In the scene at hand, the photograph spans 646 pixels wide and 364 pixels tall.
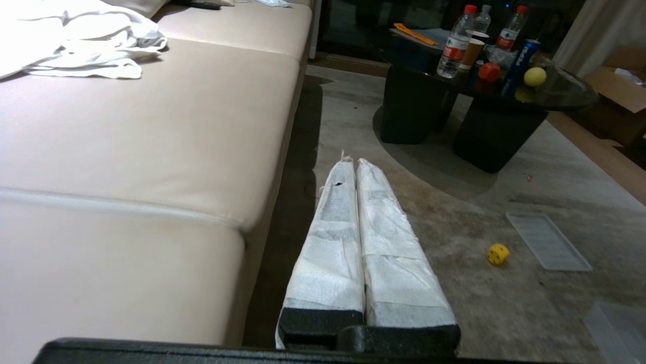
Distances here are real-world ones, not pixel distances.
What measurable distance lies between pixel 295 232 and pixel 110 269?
2.262ft

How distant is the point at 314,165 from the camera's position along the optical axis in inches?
52.49

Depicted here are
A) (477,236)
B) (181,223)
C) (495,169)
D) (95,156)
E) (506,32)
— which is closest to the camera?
(181,223)

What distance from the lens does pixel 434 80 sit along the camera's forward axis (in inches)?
42.18

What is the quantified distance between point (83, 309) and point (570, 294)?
1.243m

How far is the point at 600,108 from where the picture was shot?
2.230 meters

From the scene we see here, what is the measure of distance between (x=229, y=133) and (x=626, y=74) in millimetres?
2799

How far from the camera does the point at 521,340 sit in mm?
860

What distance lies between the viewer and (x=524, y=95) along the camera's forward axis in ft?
3.511

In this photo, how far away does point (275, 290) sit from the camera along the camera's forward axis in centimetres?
86.1

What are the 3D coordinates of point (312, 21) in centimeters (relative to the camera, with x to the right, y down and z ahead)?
(-5.4, -81.0, 157.6)

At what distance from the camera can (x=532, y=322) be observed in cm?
90.9

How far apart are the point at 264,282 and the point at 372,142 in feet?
3.027

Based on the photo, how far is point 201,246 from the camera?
40.4cm

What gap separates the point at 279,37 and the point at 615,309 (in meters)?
1.349

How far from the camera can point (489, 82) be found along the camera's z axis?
112.1 cm

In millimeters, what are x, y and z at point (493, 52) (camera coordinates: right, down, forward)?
(701, -557, 1330)

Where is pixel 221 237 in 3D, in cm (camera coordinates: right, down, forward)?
(-13.2, 6.4, 42.2)

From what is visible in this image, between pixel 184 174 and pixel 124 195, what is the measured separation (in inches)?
3.35

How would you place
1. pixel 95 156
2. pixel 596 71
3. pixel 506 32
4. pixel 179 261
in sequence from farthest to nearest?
1. pixel 596 71
2. pixel 506 32
3. pixel 95 156
4. pixel 179 261

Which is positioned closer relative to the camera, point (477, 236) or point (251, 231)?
point (251, 231)

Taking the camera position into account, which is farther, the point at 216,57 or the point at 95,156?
the point at 216,57
